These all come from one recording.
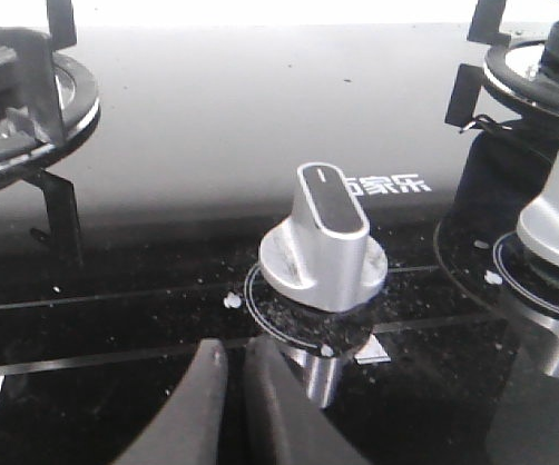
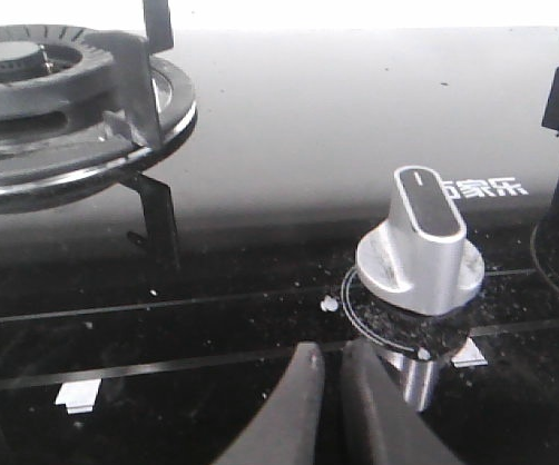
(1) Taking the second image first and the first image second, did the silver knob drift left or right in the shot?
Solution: left
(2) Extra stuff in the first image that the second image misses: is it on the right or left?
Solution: right
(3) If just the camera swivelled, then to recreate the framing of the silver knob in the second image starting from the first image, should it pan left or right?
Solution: left
